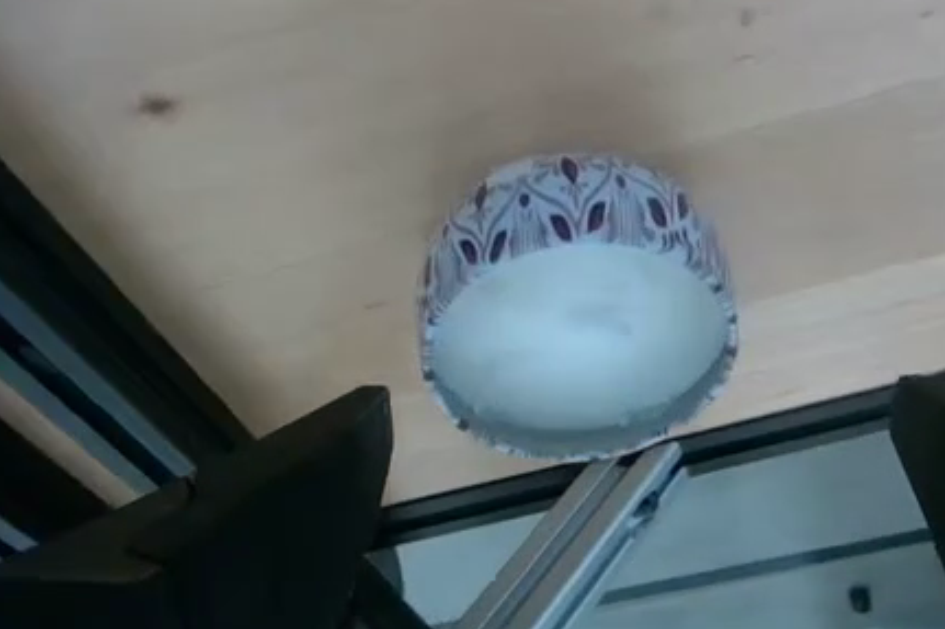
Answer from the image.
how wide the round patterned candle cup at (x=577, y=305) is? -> around 5.9 centimetres
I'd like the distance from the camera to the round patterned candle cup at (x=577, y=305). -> around 13.0 centimetres
